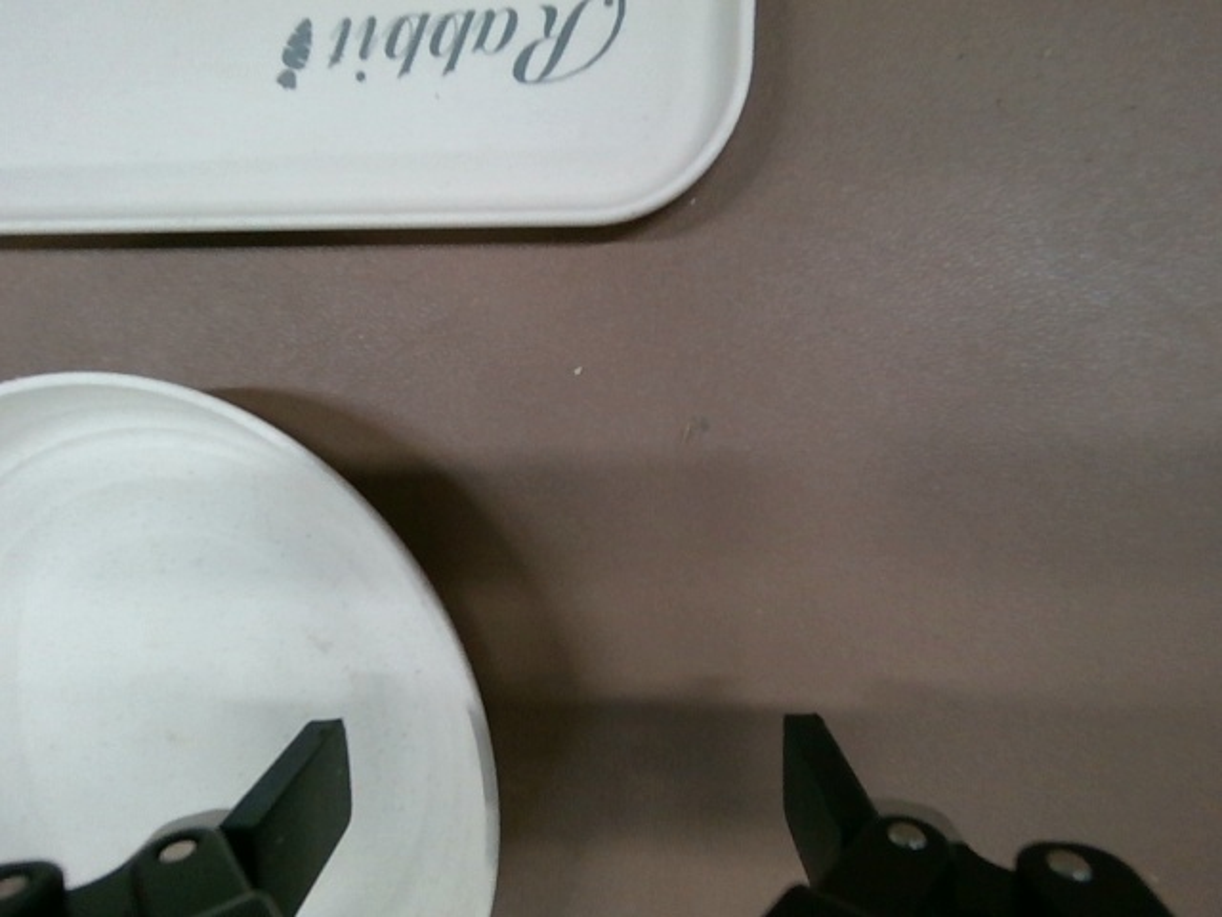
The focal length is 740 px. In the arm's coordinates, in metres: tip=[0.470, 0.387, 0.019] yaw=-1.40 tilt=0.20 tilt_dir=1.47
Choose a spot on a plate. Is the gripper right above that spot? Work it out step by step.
Plate: at (205, 597)
Where the gripper would land: (585, 698)
Offset right in the image: about -0.100 m
Offset up in the image: about 0.024 m
Image right, in the arm's axes = (cos(yaw), sin(yaw)) = (cos(-1.40), sin(-1.40)) = (0.170, -0.985)
Image up, in the arm's axes = (-sin(yaw), cos(yaw)) = (0.985, 0.170)
Move = offset right * image right + offset up * image up = -0.100 * (0.170, -0.985) + 0.024 * (0.985, 0.170) = (0.007, 0.103) m
Goal = tip + move = (0.470, 0.387) + (0.007, 0.103) = (0.477, 0.490) m
Distance to move = sqrt(0.007^2 + 0.103^2) = 0.103 m
Lined up (within 0.02 m)? 0.103 >= 0.02, so no
